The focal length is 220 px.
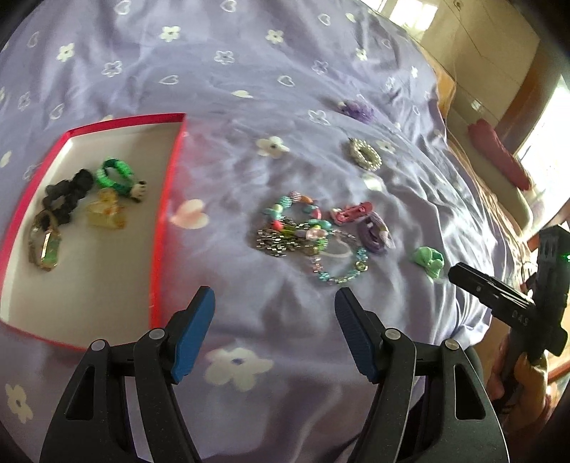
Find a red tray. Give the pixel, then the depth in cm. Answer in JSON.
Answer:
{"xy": [133, 249], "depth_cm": 16.7}

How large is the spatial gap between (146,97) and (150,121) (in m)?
0.100

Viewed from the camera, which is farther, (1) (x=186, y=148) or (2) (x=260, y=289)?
(1) (x=186, y=148)

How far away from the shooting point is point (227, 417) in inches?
3.64

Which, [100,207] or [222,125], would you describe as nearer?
[100,207]

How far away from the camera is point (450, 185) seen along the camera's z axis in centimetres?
38.0

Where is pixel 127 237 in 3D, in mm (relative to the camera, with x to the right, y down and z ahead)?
(-137, 3, 170)

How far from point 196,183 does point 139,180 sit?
69 millimetres

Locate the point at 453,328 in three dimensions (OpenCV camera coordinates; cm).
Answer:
(22.1, 11.7, 18.6)

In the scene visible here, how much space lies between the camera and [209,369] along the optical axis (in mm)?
110

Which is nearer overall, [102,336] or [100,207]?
[102,336]

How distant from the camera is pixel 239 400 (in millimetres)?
100

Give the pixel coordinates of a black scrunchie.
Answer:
[66, 194]

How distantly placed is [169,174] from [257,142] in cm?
13.6

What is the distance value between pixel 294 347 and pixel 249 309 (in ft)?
0.146

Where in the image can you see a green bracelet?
[113,175]

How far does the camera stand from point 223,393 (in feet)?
0.331

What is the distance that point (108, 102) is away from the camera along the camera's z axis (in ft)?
0.829

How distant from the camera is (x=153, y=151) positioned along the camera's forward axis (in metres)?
0.233

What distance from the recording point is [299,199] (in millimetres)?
231
